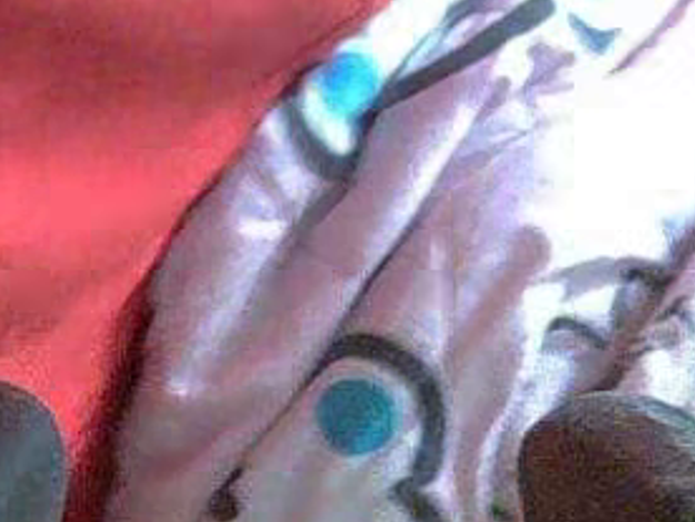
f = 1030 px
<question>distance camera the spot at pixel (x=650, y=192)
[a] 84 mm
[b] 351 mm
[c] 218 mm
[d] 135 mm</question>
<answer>[b] 351 mm</answer>
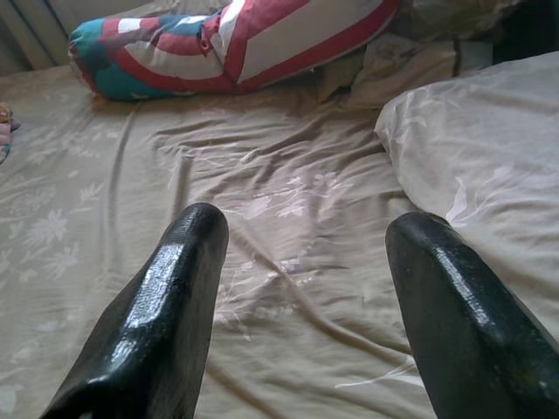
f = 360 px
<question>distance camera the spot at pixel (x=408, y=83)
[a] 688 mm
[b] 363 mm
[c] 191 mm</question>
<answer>[a] 688 mm</answer>
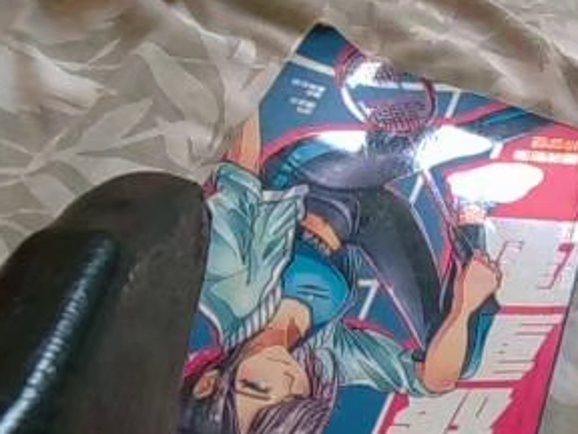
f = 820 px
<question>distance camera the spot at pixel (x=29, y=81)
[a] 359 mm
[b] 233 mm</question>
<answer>[a] 359 mm</answer>
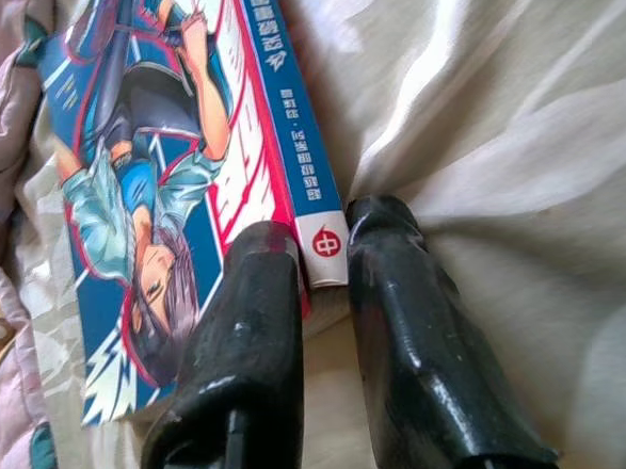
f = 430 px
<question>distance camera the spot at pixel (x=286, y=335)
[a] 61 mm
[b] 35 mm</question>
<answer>[a] 61 mm</answer>
